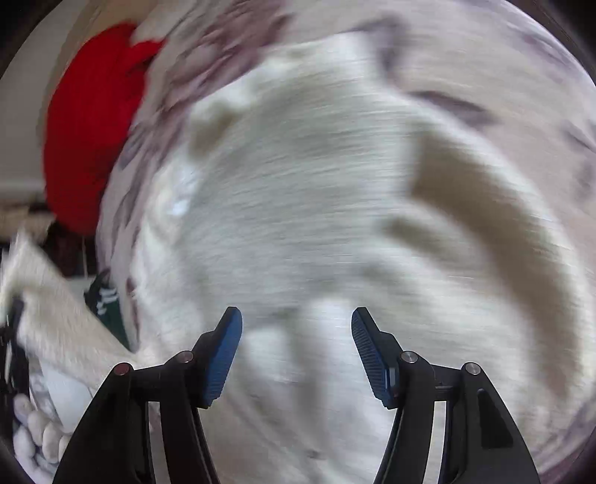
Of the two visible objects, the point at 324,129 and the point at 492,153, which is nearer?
the point at 492,153

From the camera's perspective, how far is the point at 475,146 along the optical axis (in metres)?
0.124

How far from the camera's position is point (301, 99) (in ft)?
0.662

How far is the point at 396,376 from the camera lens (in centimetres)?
6.6

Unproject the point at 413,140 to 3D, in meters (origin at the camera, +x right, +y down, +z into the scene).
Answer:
(0.084, -0.085, 0.149)

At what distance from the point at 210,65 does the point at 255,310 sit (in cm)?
44.4

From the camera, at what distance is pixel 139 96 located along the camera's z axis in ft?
1.745

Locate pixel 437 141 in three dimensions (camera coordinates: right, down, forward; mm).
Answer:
(101, -82, 139)

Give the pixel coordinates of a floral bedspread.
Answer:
[484, 63]

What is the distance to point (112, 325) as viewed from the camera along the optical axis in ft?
1.729

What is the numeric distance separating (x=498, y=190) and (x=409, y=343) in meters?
0.127

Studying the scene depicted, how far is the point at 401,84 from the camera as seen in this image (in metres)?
0.149

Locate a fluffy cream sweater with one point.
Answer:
(316, 193)

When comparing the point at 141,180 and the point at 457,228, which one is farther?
the point at 141,180

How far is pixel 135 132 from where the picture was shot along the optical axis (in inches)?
19.94

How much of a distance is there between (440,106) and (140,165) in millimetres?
604

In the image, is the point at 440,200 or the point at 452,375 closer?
the point at 452,375

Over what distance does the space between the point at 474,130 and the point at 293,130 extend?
16.5 cm

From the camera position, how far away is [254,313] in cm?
21.0
